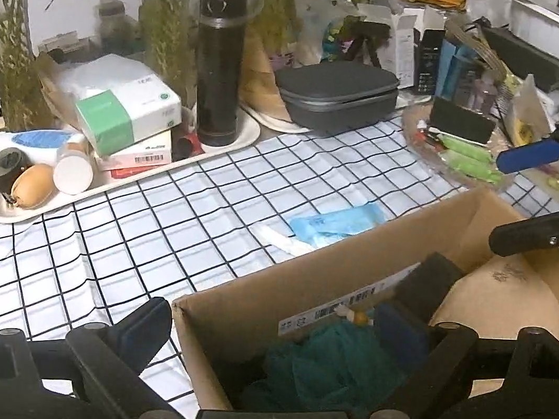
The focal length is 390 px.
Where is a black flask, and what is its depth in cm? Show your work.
Position in the image: (219, 64)
Endpoints: (196, 63), (241, 66)
Apparent span = √((241 - 196)² + (66 - 63)²) = 45 px
Physical span ≈ 6.2 cm
Distance from the camera = focal length × physical span / apparent span = 390 × 6.2 / 45 = 53.7 cm
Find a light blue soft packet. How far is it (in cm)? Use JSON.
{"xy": [337, 222], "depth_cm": 46.5}
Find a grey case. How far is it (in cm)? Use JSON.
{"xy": [337, 96], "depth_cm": 57.5}
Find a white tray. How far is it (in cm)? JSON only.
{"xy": [119, 185], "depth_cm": 48.1}
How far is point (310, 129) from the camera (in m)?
0.61
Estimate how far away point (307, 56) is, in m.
0.80
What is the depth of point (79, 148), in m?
0.46
